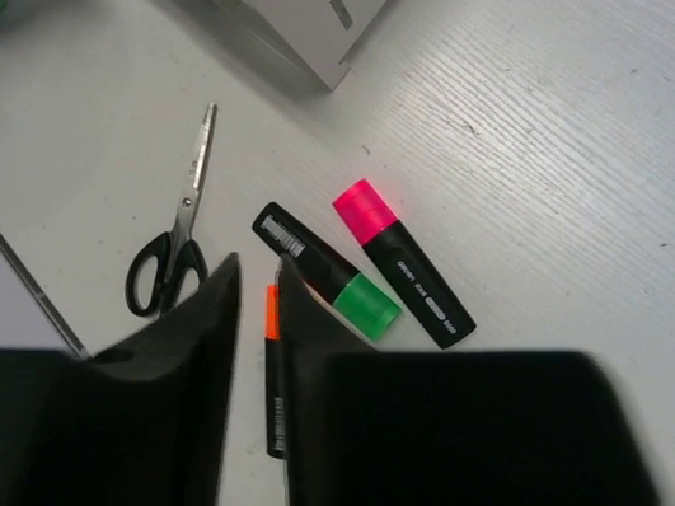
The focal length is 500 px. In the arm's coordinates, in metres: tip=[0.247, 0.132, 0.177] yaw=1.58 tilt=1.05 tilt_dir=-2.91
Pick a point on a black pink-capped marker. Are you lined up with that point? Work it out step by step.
Black pink-capped marker: at (369, 216)
Where the gripper would land if lowered vertically: (369, 266)
Gap right in the image ≈ 0.003 m
Gap up in the image ≈ 0.028 m
Image right, in the arm's axes = (cos(yaw), sin(yaw)) = (cos(1.58), sin(1.58)) = (-0.009, 1.000)
Image up, in the arm's axes = (-sin(yaw), cos(yaw)) = (-1.000, -0.009)
Move = gap right × image right + gap up × image up = 0.003 × (-0.009, 1.000) + 0.028 × (-1.000, -0.009) = (-0.028, 0.003) m
New position = tip + move = (0.247, 0.132) + (-0.028, 0.003) = (0.219, 0.135) m
Length of the move = √((-0.028)² + 0.003²) = 0.028 m
Lined up (within 0.02 m)? 0.028 ≥ 0.02, so no
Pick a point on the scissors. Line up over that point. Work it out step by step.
Scissors: at (176, 252)
Where the gripper would land if lowered vertically: (369, 266)
Gap right in the image ≈ -0.136 m
Gap up in the image ≈ 0.009 m
Image right, in the arm's axes = (cos(yaw), sin(yaw)) = (cos(1.58), sin(1.58)) = (-0.009, 1.000)
Image up, in the arm's axes = (-sin(yaw), cos(yaw)) = (-1.000, -0.009)
Move = gap right × image right + gap up × image up = -0.136 × (-0.009, 1.000) + 0.009 × (-1.000, -0.009) = (-0.008, -0.136) m
New position = tip + move = (0.247, 0.132) + (-0.008, -0.136) = (0.239, -0.004) m
Length of the move = √((-0.008)² + (-0.136)²) = 0.136 m
Lined up before moving (within 0.02 m)? 0.136 ≥ 0.02, so no
